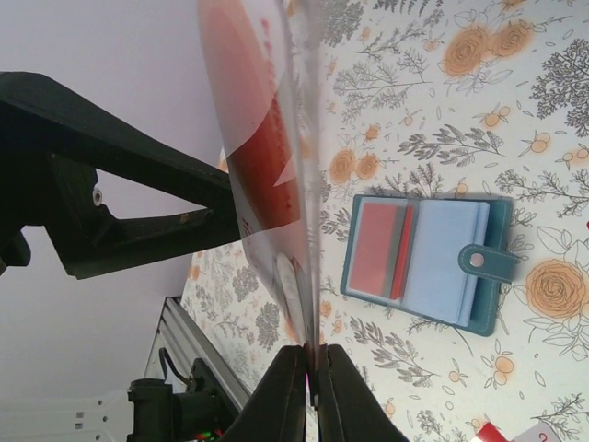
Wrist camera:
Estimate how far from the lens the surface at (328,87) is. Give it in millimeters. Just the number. 510
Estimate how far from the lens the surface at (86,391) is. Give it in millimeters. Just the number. 788
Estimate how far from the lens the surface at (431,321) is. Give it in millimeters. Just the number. 330
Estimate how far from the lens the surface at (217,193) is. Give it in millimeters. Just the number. 114
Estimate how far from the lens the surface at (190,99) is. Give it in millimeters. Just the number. 744
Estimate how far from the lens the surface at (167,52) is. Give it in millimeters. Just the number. 702
